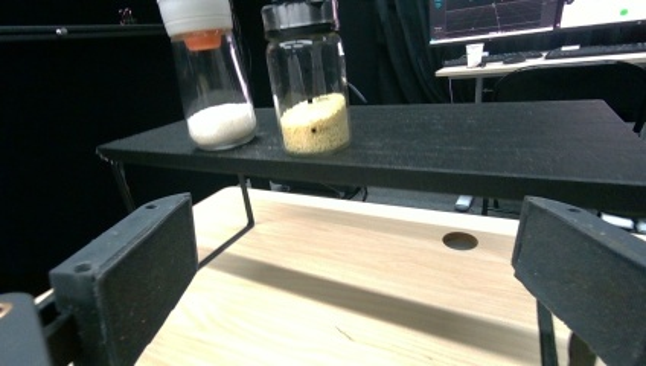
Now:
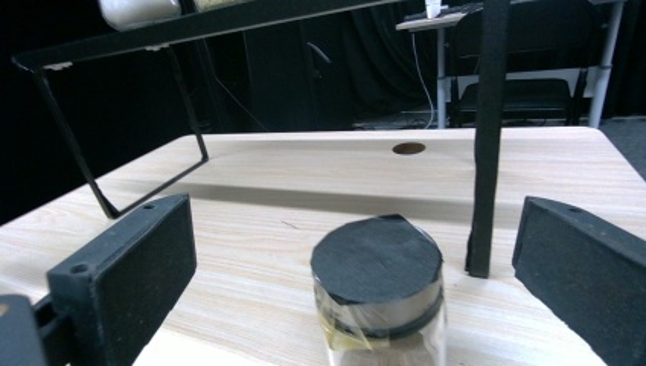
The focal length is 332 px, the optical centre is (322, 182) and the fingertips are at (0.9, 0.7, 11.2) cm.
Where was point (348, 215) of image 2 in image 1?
[403, 330]
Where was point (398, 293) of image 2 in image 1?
out of view
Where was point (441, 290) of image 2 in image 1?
out of view
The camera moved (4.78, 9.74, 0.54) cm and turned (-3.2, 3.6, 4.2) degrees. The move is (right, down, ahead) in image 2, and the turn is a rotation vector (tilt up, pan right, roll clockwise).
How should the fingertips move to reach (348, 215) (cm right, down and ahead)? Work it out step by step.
Match in image 1: (403, 330)
Lens distortion: small
With the camera's turn undone = (403, 330) rotated by (3.2, -3.6, -4.2) degrees = (389, 301)
Parallax in y = 301 - 215 = 86 px
Pixels from centre = 301 - 182 = 119 px
Depth = (focal length * move down - pixels from centre * move ahead) / parallax = (332 * 9.74 - 119 * 0.54) / 86 = (3233.68 - 64.26) / 86 = 3169.42 / 86 = 36.9 cm
Right of the camera = (x - centre x) * depth / focal length = (348 - 322) * 36.9 / 332 = 2.9 cm
Down from the camera = (y - centre y) * depth / focal length = (215 - 182) * 36.9 / 332 = 3.7 cm
Offset = (right, down, depth) - fingertips = (2.9, 3.7, 36.9) - (0.9, 0.7, 11.2) = (2.0, 3.0, 25.7) cm
Would closing now pinch that exact spot? no
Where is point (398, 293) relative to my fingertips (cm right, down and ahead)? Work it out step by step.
Match in image 1: out of view, so can't triangulate
Depth by eye ≈ 11.9 cm
Right of the camera = (x - centre x) * depth / focal length = (398 - 322) * 11.9 / 332 = 2.7 cm
Down from the camera = (y - centre y) * depth / focal length = (293 - 182) * 11.9 / 332 = 4.0 cm
Offset = (right, down, depth) - fingertips = (2.7, 4.0, 11.9) - (0.9, 0.7, 11.2) = (1.8, 3.3, 0.7) cm
Would closing now pinch that exact spot? no
